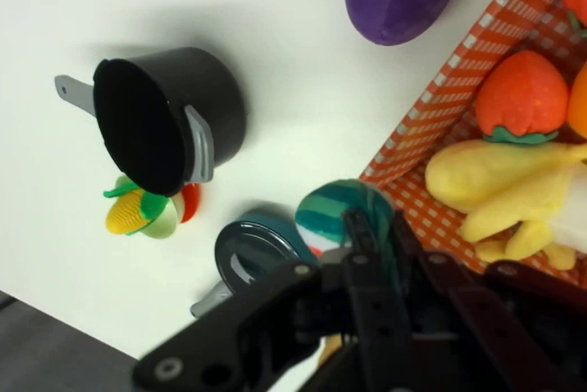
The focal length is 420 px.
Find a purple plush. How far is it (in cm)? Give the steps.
Pixel: (394, 8)
Endpoints: (348, 13), (440, 13)
Apparent size = 440 - 348 = 92 px
Real size ≈ 5.4 cm
Distance = focal length × real size / apparent size = 420 × 5.4 / 92 = 24.7 cm
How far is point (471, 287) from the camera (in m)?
0.10
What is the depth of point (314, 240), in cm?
17.5
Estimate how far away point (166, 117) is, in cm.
36.1
